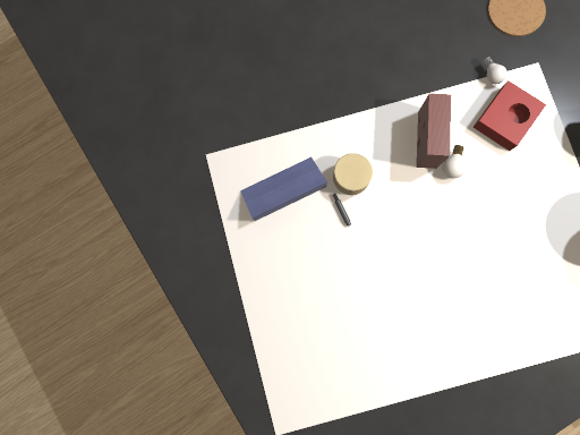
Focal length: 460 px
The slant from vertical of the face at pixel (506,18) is 90°.
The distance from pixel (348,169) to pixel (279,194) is 10.4 cm.
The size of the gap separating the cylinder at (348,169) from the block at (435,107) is 6.9 cm.
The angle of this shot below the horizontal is 80°.
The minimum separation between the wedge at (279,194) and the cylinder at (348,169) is 1.2 cm.
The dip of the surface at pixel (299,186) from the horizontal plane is 31°.
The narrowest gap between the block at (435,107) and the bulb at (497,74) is 8.6 cm.
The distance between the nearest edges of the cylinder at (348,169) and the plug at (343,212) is 0.7 cm.
